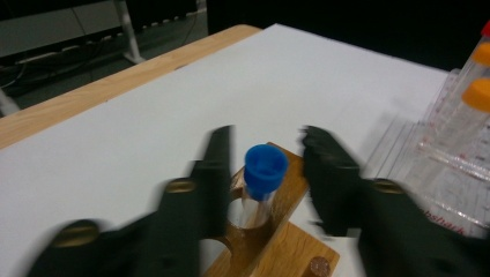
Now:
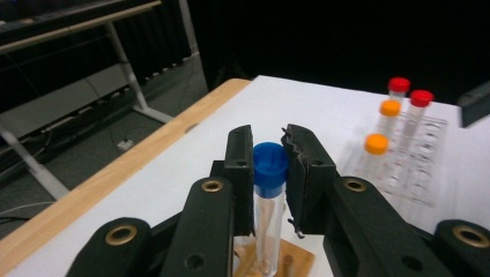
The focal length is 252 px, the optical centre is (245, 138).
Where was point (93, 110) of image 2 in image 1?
[78, 49]
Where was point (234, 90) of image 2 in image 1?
[241, 36]
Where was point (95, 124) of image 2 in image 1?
[78, 65]
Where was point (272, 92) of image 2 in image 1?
[289, 43]
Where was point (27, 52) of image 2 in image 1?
out of view
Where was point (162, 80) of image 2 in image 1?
[160, 32]
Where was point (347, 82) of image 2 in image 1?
hidden
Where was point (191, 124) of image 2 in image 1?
[184, 62]
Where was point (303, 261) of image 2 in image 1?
[323, 262]
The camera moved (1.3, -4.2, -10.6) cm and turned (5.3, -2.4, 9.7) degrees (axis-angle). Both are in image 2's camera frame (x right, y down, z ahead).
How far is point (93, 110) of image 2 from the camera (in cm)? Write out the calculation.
In image 1: (78, 49)
Lens distortion: small
With the camera's turn undone = (78, 49) rotated by (-5.3, 2.4, -9.7) degrees = (86, 103)
Parallax in x = 86 - 93 = -7 px, too small to triangulate
Estimated depth ≈ 205.4 cm
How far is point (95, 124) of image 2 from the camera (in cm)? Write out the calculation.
In image 1: (78, 65)
Lens distortion: small
With the camera's turn undone = (78, 65) rotated by (-5.3, 2.4, -9.7) degrees = (88, 118)
Parallax in x = 88 - 95 = -7 px, too small to triangulate
Estimated depth ≈ 187.4 cm
